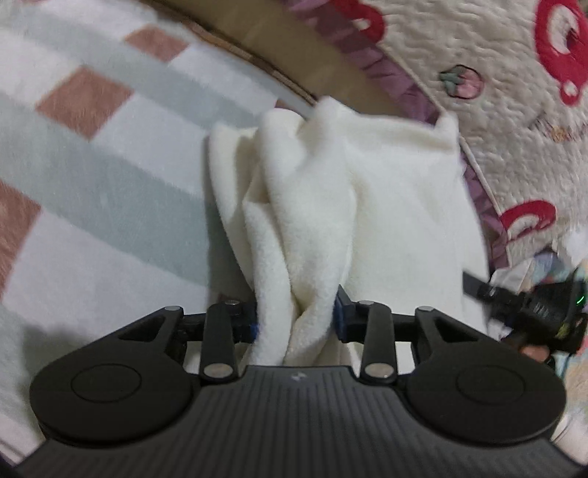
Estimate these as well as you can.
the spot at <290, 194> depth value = 0.140 m
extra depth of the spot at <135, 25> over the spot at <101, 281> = 0.093 m
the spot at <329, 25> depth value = 0.283 m
